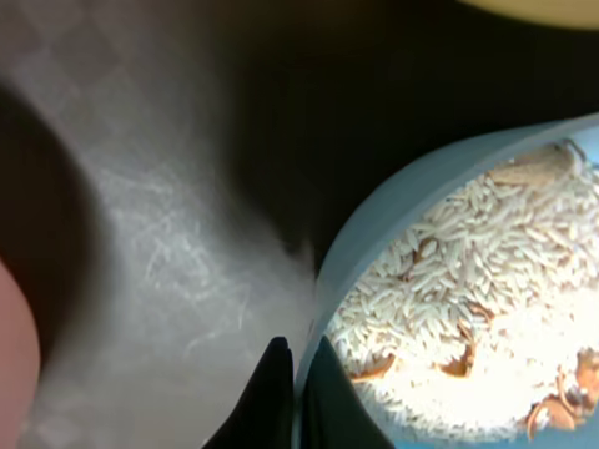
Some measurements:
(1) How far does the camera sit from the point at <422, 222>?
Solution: Approx. 10.7 cm
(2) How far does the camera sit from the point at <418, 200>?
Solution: Approx. 9.4 cm
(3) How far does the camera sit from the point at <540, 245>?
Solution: Approx. 11.1 cm
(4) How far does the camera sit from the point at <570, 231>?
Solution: Approx. 11.0 cm
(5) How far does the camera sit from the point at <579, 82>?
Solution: Approx. 10.0 cm
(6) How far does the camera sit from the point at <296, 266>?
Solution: Approx. 11.4 cm
